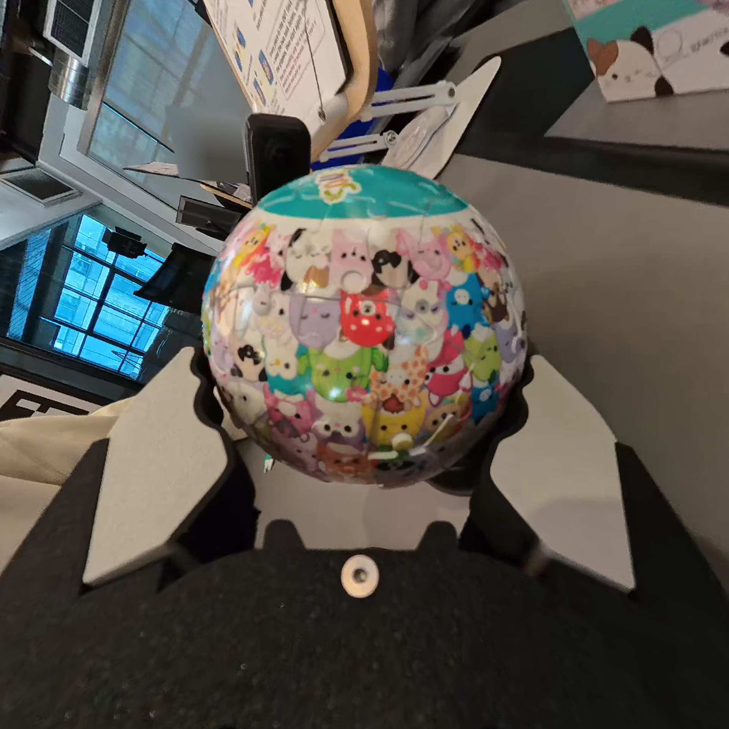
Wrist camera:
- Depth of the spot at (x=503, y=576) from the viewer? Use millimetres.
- 49 millimetres
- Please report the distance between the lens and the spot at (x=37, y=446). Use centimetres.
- 37.8 centimetres
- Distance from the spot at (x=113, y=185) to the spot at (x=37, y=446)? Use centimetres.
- 567.6 centimetres
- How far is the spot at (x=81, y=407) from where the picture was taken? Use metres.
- 0.822 metres
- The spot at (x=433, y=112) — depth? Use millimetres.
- 425 millimetres
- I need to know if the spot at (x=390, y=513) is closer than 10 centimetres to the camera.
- Nope
